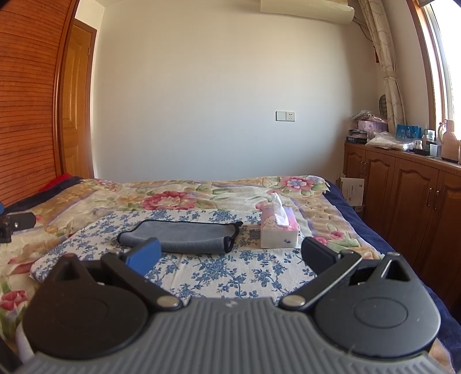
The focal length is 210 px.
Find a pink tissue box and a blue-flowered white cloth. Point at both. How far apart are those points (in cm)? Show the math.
Pink tissue box: at (274, 235), depth ≈ 47.8 cm
Blue-flowered white cloth: at (248, 272), depth ≈ 40.2 cm
Offset in the image plane ≈ 8.6 cm
Depth offset = 47.8 − 40.2 = 7.6 cm
Total distance = √(offset in the image plane² + depth offset²) = √(8.6² + 7.6²) = 11.5 cm
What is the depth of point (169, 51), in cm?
158.7
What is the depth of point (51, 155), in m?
0.843
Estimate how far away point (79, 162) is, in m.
1.652
